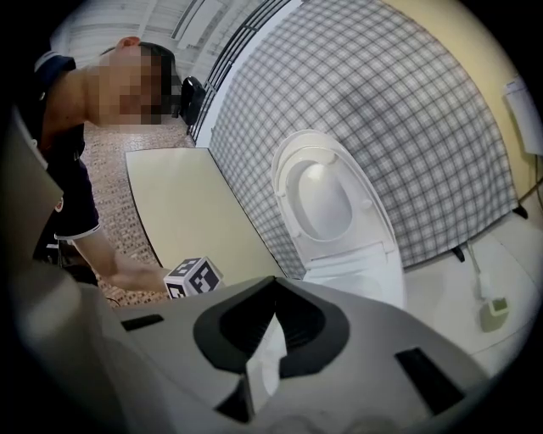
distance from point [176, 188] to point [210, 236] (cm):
50.0
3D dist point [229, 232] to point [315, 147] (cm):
95.7
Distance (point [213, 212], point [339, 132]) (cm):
107.5
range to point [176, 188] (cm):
89.7
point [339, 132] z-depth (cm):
50.6
